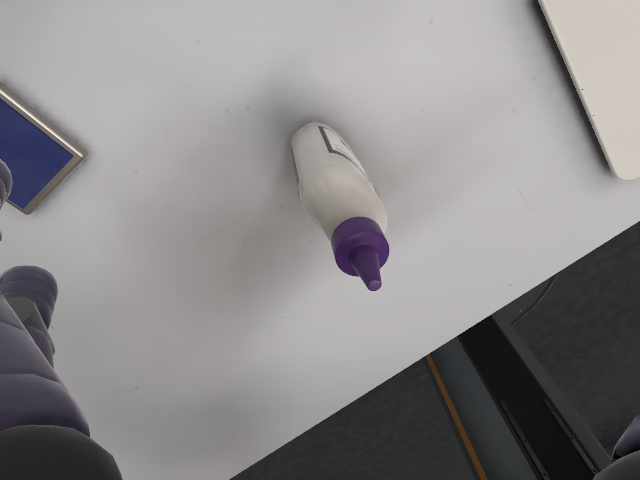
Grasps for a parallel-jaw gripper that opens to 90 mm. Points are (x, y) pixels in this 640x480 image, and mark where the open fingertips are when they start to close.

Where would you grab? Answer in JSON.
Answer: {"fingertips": [[288, 246], [428, 254]]}

